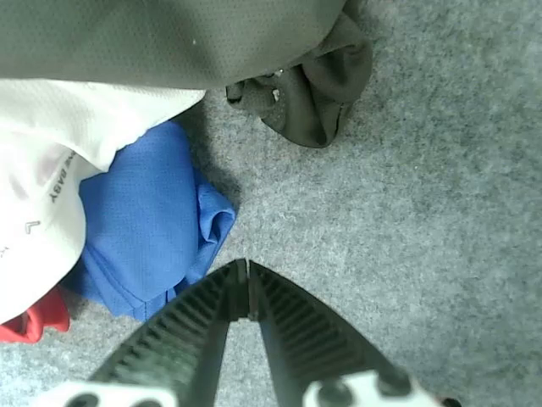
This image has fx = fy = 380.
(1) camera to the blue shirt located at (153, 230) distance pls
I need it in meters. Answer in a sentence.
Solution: The camera sees the blue shirt located at (153, 230) at a depth of 0.161 m.
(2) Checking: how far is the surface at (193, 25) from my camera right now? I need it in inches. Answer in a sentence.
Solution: The depth of the surface at (193, 25) is 4.4 in.
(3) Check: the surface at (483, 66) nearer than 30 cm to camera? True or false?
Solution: true
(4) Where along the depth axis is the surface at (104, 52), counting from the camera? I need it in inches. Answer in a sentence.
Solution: The distance between the lens and the surface at (104, 52) is 4.0 in.
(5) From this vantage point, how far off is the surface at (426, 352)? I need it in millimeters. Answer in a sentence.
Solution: The estimated depth of the surface at (426, 352) from the camera is 203 mm.
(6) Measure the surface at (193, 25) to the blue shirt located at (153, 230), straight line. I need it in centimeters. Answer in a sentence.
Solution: The surface at (193, 25) and the blue shirt located at (153, 230) are 8.3 cm apart.
